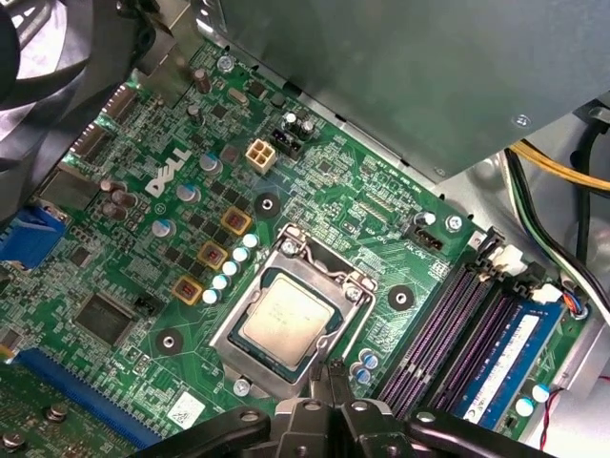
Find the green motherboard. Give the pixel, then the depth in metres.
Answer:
(372, 205), 0.181 metres

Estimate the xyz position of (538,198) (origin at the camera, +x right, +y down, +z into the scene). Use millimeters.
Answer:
(122, -18, 196)

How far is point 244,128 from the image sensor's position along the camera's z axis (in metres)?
0.18

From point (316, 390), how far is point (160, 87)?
0.467 ft

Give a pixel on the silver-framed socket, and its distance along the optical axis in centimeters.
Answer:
(233, 329), 16.8 centimeters

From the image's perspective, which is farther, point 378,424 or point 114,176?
point 114,176

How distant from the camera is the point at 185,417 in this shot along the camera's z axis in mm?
166

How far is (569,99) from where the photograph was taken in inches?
3.91

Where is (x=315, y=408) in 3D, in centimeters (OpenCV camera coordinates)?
(0.3, 5.0, 10.6)

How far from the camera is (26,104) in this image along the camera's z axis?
0.12 meters

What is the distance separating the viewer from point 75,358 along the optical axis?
0.17 m

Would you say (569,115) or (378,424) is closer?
(378,424)

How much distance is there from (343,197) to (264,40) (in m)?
0.08

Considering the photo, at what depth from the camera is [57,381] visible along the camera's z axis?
0.508 ft

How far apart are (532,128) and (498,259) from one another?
0.07m

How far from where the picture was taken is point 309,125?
171mm

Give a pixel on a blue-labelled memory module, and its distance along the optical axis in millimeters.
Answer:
[505, 357], 157 millimeters

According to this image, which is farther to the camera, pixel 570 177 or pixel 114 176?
pixel 114 176

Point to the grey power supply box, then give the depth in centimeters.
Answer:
[399, 68], 13.1 centimeters

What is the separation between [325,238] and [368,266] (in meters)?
0.02

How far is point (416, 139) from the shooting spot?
167 mm
